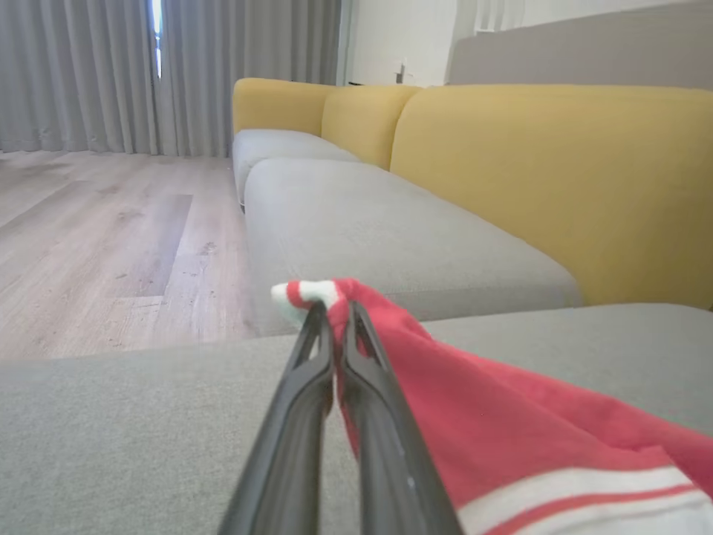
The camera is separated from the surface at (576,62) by 112 cm.
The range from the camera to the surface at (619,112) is 70 cm.
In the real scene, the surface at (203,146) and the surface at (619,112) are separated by 322 cm, point to point.
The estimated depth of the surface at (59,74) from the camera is 265 cm.
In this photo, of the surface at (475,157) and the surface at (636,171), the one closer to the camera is the surface at (636,171).
